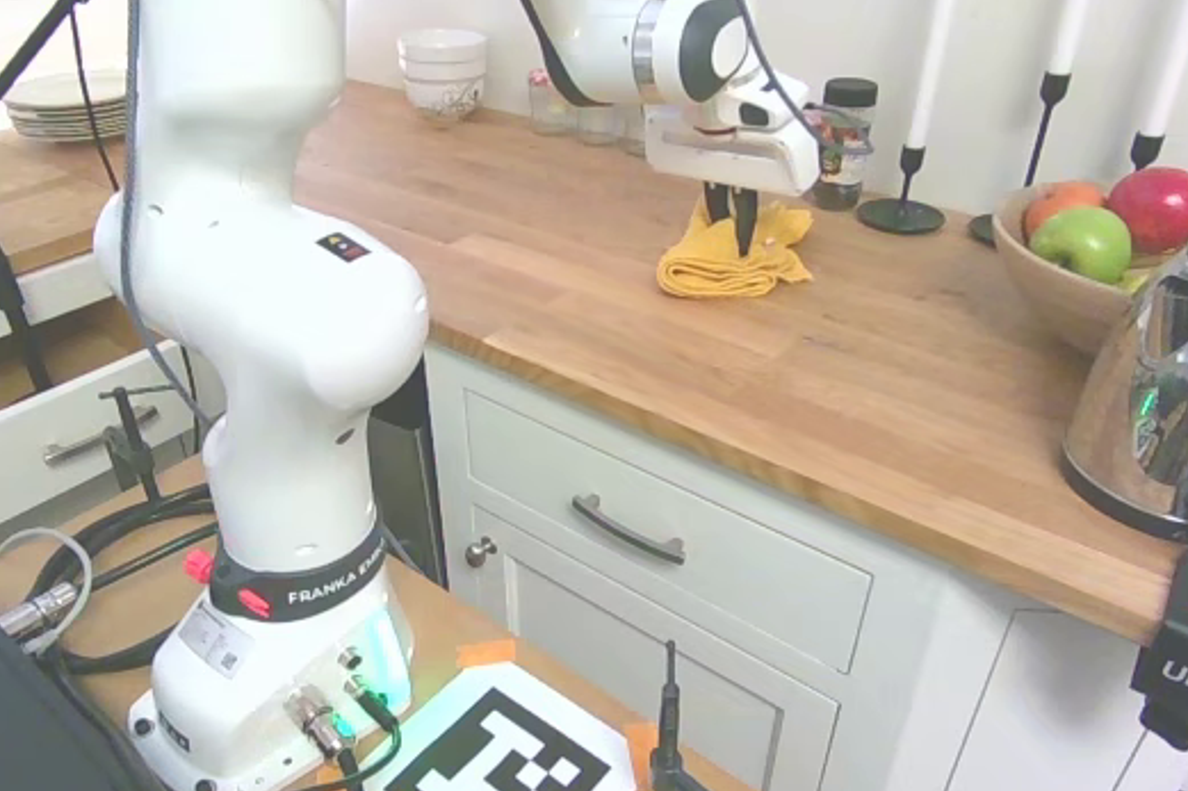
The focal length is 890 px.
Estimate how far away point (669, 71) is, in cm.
78.2
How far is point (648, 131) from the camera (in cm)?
99.3
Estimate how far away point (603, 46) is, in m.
0.808
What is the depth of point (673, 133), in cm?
97.4
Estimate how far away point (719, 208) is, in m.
1.000
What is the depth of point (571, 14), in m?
0.807
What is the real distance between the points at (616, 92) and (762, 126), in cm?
15.3
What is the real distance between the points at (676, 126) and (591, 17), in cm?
18.4
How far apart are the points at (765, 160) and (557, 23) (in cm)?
25.9
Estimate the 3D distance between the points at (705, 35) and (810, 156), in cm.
19.4
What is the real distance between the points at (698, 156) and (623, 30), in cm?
20.6
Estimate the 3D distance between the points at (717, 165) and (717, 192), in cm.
4.0
